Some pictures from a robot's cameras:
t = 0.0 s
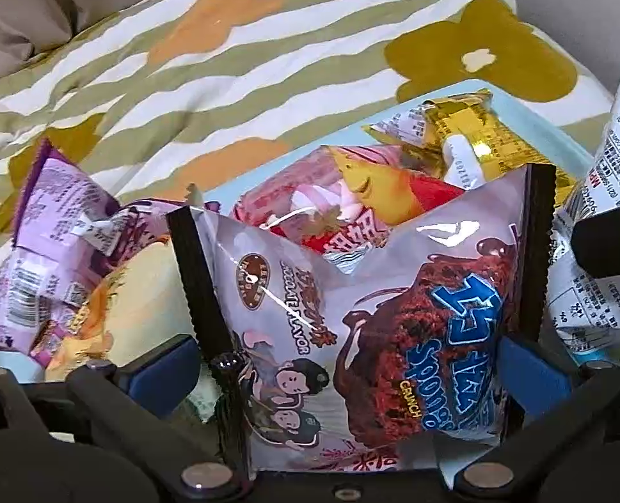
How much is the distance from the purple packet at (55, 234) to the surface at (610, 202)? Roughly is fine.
Approximately 9 inches
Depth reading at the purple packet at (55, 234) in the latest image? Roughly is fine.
Approximately 8 inches
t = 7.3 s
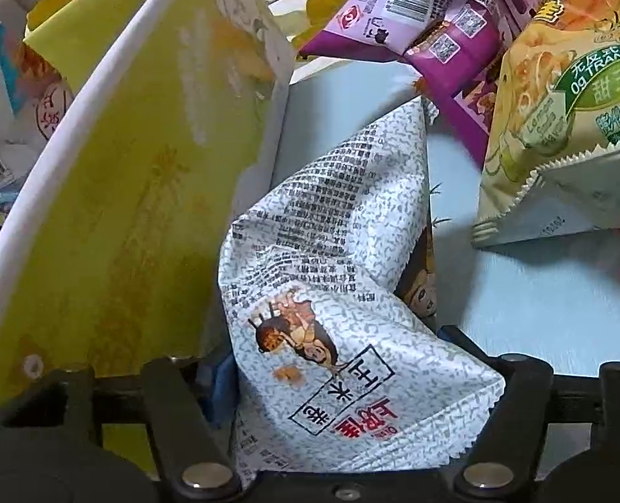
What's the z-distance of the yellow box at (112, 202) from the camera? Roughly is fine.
Approximately 5 inches
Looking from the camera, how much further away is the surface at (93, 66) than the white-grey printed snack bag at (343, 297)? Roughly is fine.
Approximately 9 inches
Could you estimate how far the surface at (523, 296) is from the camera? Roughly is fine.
Approximately 6 inches
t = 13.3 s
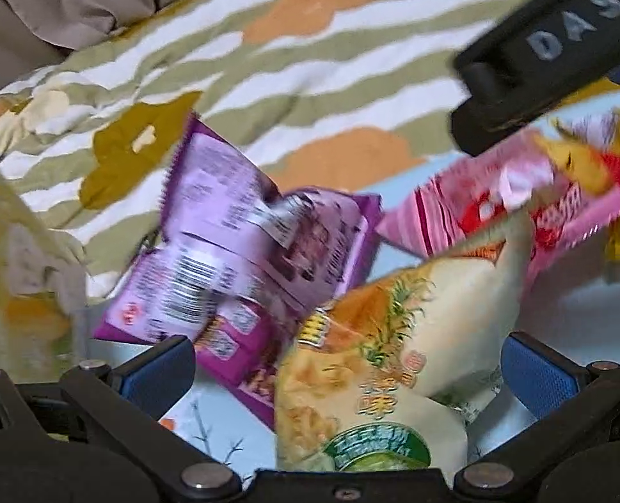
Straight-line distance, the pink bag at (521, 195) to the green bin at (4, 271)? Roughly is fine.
Approximately 10 inches
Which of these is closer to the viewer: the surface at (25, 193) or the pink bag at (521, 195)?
The pink bag at (521, 195)
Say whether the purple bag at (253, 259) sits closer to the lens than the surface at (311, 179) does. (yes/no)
Yes
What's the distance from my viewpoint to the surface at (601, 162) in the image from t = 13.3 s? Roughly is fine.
Approximately 7 inches
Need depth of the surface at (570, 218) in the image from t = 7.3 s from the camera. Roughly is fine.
Approximately 5 inches
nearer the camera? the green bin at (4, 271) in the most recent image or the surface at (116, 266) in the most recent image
The green bin at (4, 271) in the most recent image
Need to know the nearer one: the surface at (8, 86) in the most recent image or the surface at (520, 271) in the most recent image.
The surface at (520, 271) in the most recent image
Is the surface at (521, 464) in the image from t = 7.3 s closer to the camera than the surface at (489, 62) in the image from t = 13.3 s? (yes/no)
Yes
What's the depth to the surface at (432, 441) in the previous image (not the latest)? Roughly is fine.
Approximately 4 inches
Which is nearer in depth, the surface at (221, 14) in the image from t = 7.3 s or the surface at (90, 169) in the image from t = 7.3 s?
The surface at (90, 169) in the image from t = 7.3 s
